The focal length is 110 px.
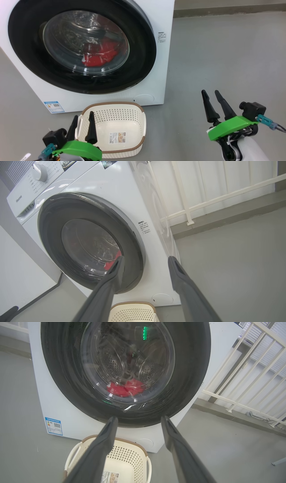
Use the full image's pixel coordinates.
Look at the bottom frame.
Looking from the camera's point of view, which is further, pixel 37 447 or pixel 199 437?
pixel 199 437

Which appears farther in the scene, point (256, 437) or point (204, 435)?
point (256, 437)

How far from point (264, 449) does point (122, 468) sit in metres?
1.67

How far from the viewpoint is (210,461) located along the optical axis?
77.2cm

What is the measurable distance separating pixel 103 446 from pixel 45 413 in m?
0.53

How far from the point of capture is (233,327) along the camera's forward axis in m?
0.30

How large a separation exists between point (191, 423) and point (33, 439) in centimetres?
117.4

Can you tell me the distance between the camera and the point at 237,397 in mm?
1570

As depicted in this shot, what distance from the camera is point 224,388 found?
60.17 inches

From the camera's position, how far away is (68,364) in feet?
1.07

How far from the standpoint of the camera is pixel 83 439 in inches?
17.15

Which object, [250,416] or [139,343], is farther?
[250,416]

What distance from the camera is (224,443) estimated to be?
3.354 ft

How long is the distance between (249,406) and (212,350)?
1951mm

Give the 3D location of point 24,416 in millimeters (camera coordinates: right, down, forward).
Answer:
(-651, 43, 572)

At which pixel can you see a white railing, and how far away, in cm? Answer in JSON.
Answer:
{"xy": [234, 378], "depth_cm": 144.1}

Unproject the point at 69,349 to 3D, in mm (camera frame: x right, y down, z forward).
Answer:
(-215, -172, 308)

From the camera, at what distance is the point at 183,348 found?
0.992 feet
